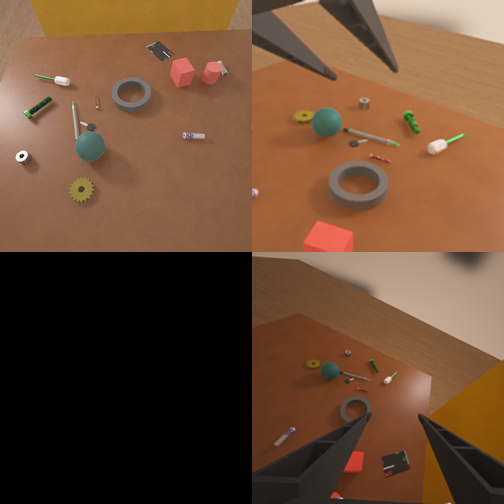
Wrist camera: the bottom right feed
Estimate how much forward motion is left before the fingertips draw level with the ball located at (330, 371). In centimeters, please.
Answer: 27.9 centimeters.
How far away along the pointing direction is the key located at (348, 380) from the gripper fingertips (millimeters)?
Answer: 344 millimeters.
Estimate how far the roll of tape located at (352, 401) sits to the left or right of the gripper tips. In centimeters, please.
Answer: 16.1 centimeters to the left.
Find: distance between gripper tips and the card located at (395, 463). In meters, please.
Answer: 0.305 meters.
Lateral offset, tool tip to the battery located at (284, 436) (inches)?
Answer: 11.7 inches to the left.
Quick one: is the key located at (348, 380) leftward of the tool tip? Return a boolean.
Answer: True
